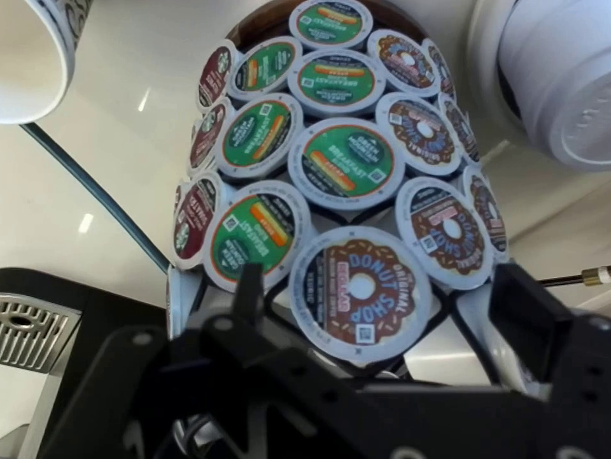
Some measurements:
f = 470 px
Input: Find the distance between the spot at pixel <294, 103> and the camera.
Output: Roughly 23.4 cm from the viewpoint.
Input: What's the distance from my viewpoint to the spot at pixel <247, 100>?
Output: 26.6 cm.
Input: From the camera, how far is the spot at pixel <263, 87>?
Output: Estimated at 26.7 cm.
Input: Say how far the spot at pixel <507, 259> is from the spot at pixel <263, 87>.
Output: The distance is about 16.0 cm.
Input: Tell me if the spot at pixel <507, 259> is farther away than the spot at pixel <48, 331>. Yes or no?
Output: no
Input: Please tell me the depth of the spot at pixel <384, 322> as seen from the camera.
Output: It's roughly 16.4 cm from the lens.
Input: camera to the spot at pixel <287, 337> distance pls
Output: About 17.5 cm.
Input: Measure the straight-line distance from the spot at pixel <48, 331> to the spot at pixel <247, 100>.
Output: Somewhere around 47.5 cm.
